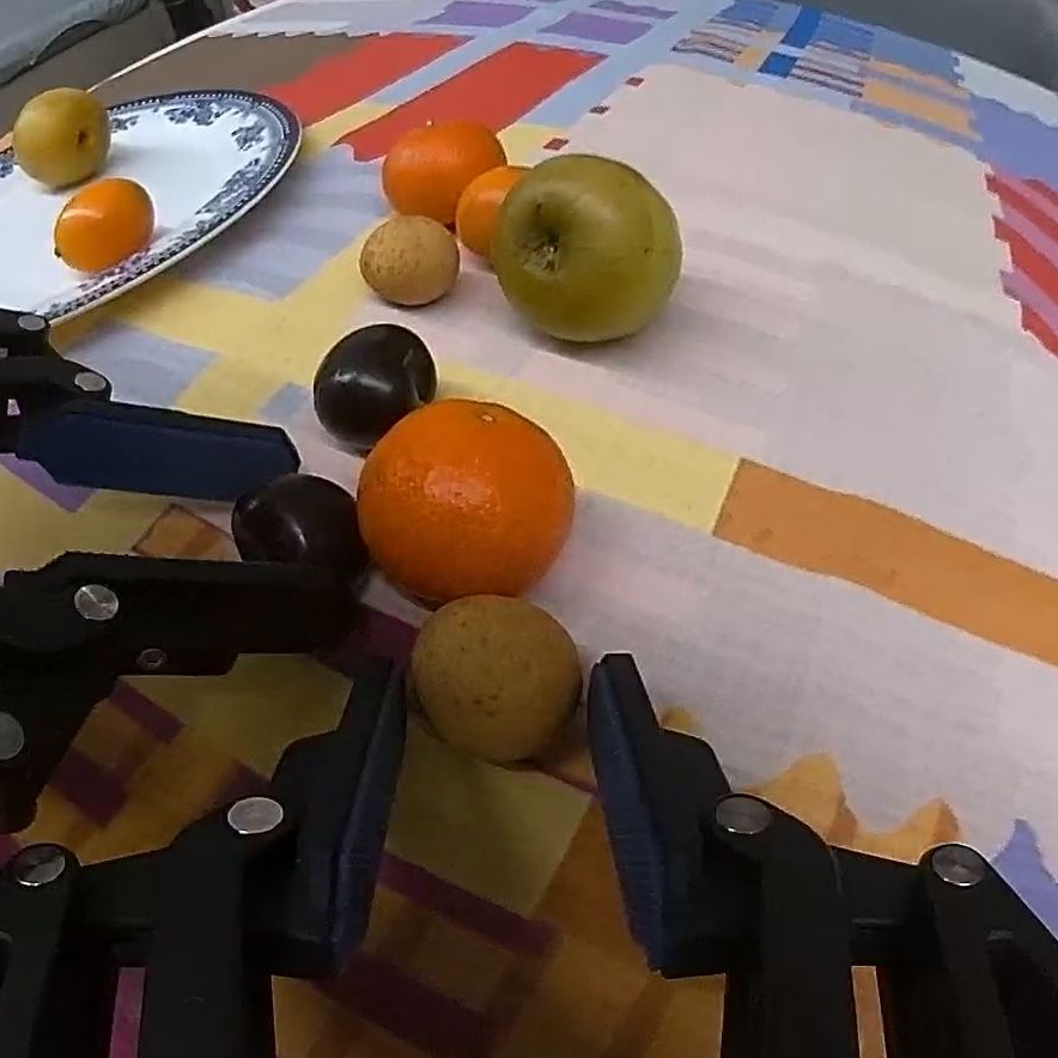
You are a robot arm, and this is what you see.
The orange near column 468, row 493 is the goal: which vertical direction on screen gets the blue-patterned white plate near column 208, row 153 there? Down
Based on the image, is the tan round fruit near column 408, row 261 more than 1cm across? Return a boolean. True
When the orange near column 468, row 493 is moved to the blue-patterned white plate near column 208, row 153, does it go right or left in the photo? Left
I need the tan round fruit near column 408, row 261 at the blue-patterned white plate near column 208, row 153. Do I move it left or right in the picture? Left
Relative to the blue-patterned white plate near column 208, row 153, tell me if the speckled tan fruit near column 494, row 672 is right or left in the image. Right
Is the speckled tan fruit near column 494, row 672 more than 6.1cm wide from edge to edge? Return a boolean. False
